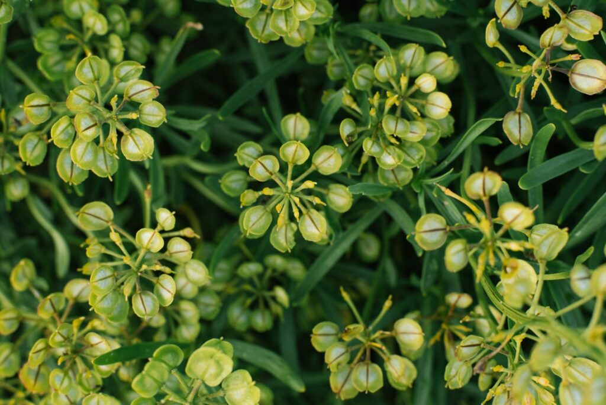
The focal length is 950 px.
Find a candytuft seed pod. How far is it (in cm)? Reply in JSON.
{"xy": [515, 215], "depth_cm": 13.1}
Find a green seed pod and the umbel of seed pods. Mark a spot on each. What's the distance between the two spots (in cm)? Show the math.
Green seed pod: at (210, 362), depth ≈ 14.1 cm
Umbel of seed pods: at (93, 121), depth ≈ 14.4 cm
Difference in the image plane ≈ 4.1 cm
Depth difference = 14.4 - 14.1 = 0.3 cm
Total distance = √(difference in the image plane² + depth difference²) = √(4.1² + 0.3²) = 4.1 cm
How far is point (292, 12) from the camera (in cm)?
14.8
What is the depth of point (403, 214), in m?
0.17
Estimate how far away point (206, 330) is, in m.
0.18
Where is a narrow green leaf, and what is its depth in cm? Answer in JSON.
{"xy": [401, 31], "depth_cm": 16.5}
